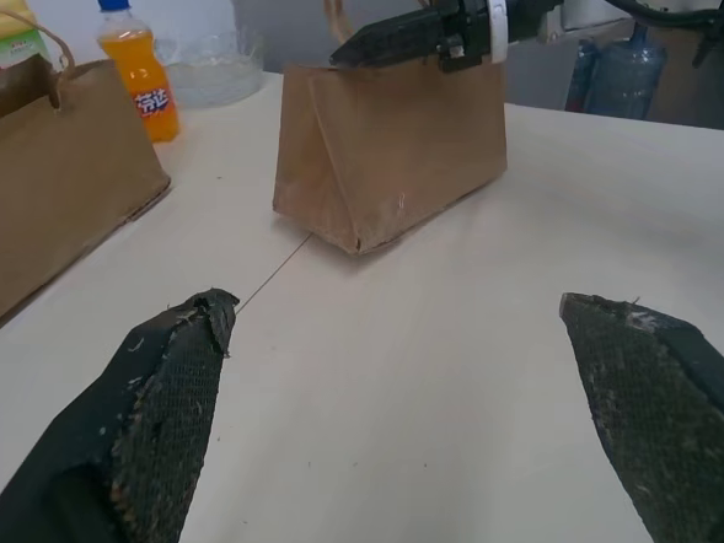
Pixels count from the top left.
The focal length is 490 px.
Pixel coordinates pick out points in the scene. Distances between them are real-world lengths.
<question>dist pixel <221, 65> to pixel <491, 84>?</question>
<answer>0.397m</answer>
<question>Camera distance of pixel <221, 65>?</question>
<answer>0.649m</answer>
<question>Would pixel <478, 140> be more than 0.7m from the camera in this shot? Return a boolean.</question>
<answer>false</answer>
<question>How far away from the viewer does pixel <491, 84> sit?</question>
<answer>0.415m</answer>
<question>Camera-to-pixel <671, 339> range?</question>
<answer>0.072m</answer>
